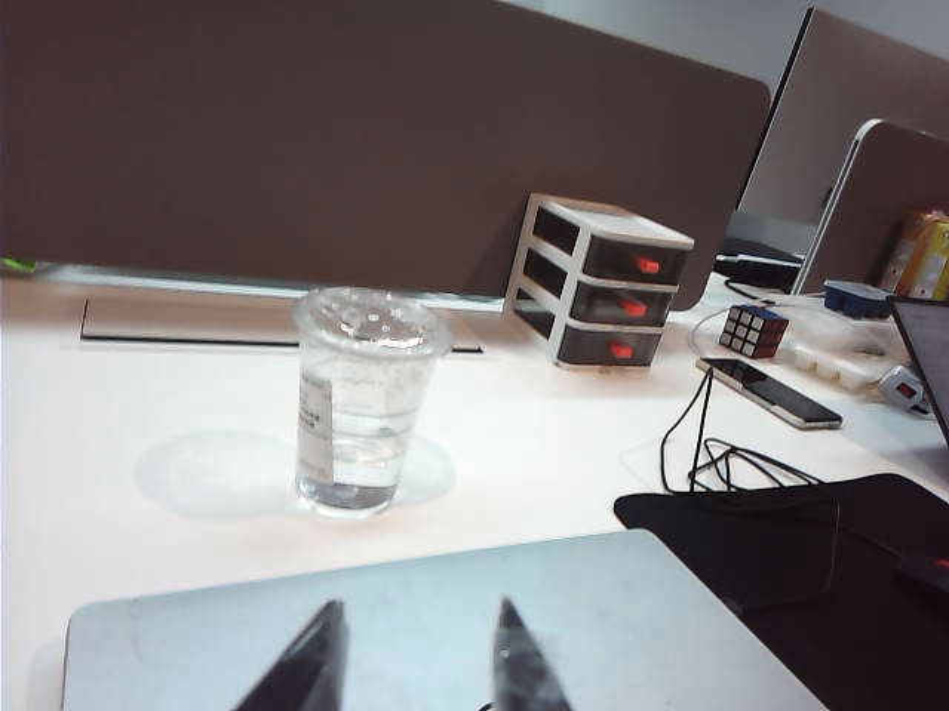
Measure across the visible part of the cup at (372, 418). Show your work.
True size: about 13.9 cm
Edge pixels: (372, 291), (372, 513)
Size in pixels = 513 - 291 = 222 px
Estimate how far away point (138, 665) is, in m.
0.268
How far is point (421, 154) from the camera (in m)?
0.735
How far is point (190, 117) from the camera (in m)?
0.632
